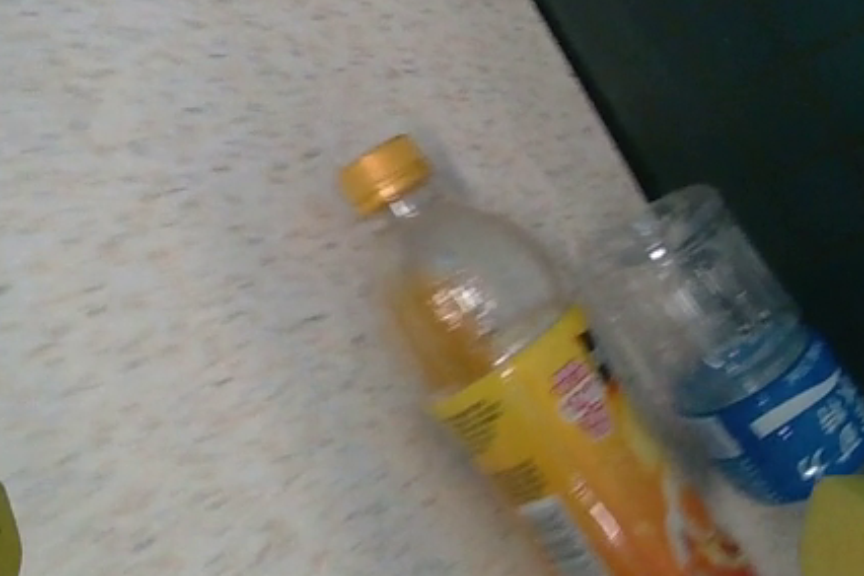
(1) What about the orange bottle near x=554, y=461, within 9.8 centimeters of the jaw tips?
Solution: No
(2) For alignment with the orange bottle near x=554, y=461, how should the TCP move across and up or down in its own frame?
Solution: 4.8 centimeters right, 10.2 centimeters down
